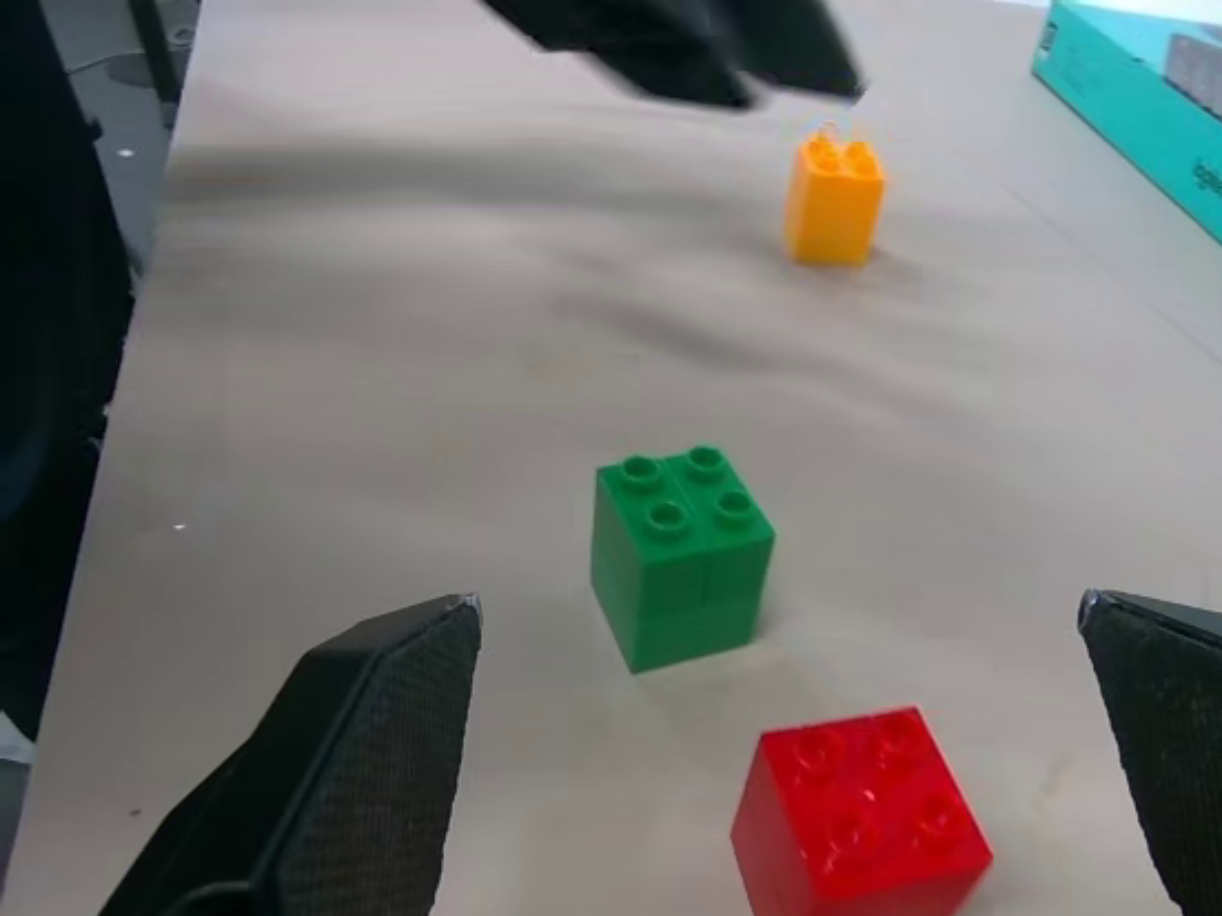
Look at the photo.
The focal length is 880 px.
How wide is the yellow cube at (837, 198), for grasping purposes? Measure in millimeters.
My estimate is 37 millimeters.

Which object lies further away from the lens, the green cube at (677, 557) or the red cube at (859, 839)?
That would be the green cube.

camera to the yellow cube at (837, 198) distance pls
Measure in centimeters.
About 32.5 centimeters from the camera.

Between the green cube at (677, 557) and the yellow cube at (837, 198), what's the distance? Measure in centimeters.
Estimated: 20.4 centimeters.

